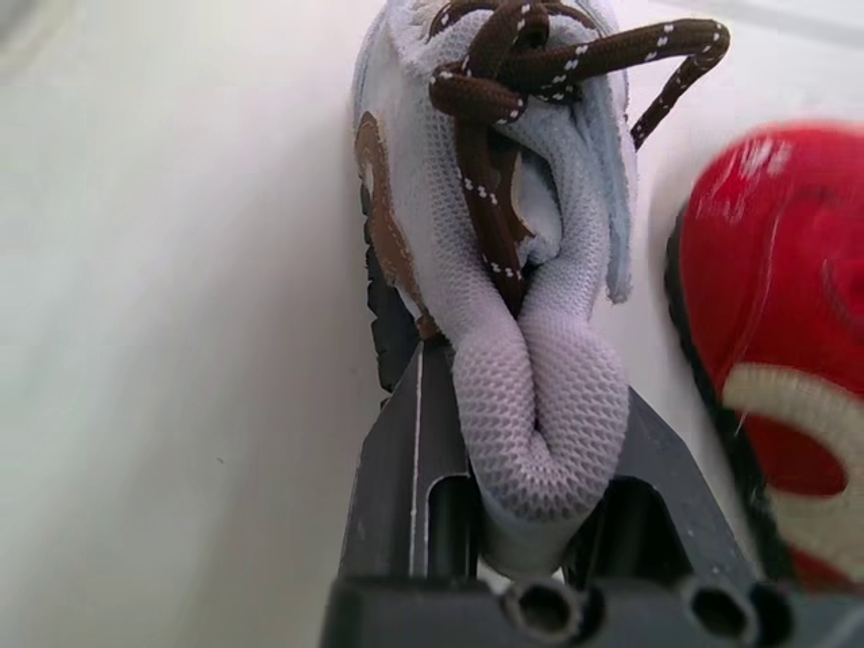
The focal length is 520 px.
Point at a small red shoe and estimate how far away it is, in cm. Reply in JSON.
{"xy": [766, 243], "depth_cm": 12.5}
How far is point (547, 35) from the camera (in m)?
0.071
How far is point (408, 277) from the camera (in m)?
0.089
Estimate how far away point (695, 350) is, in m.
0.142
